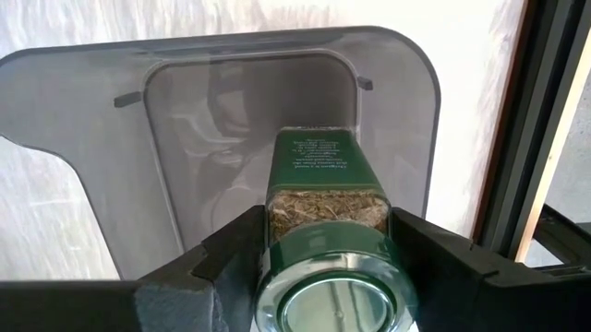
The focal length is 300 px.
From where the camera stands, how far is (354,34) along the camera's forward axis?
0.508ft

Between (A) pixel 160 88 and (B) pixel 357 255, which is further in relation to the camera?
(A) pixel 160 88

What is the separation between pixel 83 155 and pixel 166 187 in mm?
51

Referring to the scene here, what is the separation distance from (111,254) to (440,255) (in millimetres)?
218

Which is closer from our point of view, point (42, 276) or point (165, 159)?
point (165, 159)

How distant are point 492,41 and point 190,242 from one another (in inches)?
8.60

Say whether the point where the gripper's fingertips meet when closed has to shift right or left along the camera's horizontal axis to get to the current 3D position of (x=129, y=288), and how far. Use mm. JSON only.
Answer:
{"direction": "left", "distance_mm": 31}

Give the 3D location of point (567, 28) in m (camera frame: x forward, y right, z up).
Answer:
(0.151, 0.136, 0.071)

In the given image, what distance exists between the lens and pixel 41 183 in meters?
0.185

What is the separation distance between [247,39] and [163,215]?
0.123 meters

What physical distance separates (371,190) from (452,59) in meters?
0.111

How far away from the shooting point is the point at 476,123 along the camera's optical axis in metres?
0.177

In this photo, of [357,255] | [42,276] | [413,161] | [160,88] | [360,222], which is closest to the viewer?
[357,255]

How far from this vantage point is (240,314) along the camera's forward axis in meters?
0.076

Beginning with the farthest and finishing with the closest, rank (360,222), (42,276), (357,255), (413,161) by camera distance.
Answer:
(42,276) > (413,161) > (360,222) > (357,255)

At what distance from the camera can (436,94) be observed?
16.9 cm

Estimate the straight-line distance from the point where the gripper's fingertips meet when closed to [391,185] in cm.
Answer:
9.5

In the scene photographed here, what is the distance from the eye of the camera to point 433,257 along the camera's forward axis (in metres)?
0.075

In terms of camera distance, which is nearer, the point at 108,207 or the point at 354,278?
the point at 354,278

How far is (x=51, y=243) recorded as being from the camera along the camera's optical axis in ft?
0.665

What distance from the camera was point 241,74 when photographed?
160mm

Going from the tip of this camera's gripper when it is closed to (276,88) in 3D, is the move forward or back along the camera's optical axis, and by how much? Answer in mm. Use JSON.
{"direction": "forward", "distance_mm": 54}

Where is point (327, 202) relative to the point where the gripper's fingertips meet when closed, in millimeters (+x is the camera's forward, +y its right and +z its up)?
(-17, -2, 8)

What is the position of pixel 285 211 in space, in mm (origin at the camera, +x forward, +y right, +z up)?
(91, -4, -13)

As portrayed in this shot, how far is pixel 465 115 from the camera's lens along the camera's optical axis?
0.174 meters

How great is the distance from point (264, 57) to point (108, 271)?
7.38 inches

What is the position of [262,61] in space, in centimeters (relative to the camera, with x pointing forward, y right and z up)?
(15.8, -2.0, 5.7)
